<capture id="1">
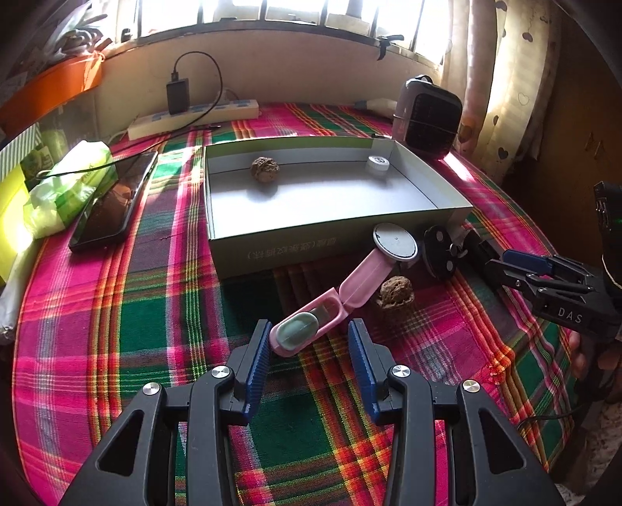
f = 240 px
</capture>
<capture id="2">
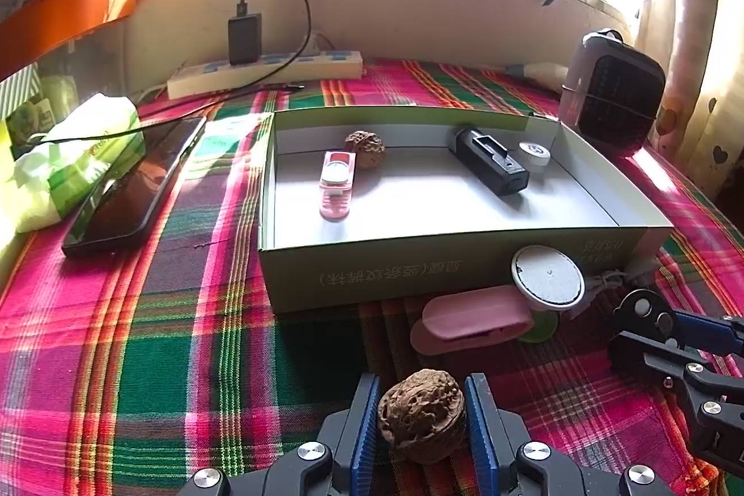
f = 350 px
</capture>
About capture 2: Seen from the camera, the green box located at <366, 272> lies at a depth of 13.4 centimetres.
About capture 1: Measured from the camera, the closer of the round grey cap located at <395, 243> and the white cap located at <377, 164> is the round grey cap.
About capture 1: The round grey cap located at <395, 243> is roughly 3.4 centimetres across.
